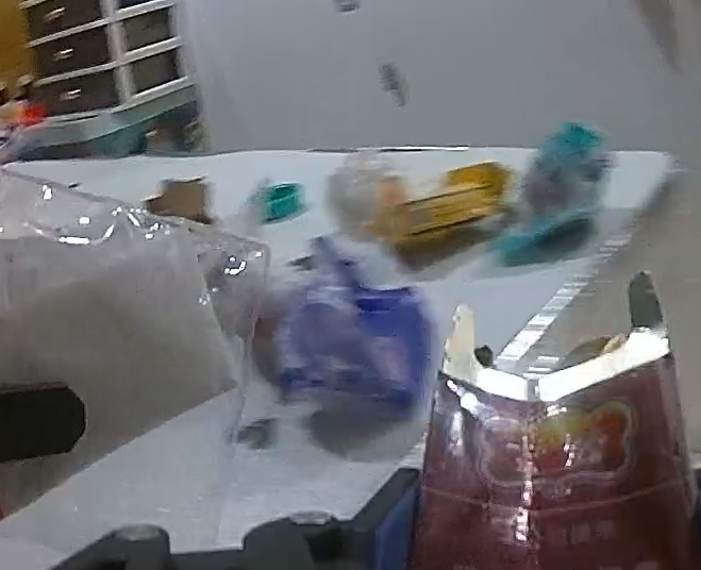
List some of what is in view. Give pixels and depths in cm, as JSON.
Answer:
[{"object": "red packet", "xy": [554, 508], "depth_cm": 11.9}, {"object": "blue wrapper", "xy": [352, 339], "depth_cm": 35.0}]

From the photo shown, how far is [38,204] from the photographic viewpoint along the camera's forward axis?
0.215m

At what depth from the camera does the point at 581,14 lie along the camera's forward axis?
3.728 ft

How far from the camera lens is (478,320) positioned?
436mm

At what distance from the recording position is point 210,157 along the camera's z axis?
3.155 feet

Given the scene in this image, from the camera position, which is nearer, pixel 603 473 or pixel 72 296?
pixel 603 473

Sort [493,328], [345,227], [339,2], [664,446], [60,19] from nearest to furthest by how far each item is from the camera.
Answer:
[664,446]
[493,328]
[345,227]
[339,2]
[60,19]

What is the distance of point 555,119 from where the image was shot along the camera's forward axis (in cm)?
124.6

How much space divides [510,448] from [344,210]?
1.384ft

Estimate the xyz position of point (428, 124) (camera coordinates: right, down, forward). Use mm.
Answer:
(134, -288, 1410)

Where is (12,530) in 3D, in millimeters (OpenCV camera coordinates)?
(-100, 67, 205)

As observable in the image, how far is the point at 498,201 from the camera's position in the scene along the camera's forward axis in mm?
540

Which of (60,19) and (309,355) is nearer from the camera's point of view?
(309,355)

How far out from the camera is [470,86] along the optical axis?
1.318 meters

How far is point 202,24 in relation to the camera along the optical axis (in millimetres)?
1662

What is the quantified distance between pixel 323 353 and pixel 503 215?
0.803 ft

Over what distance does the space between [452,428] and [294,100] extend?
4.948 feet

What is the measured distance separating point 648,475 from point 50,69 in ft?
5.940
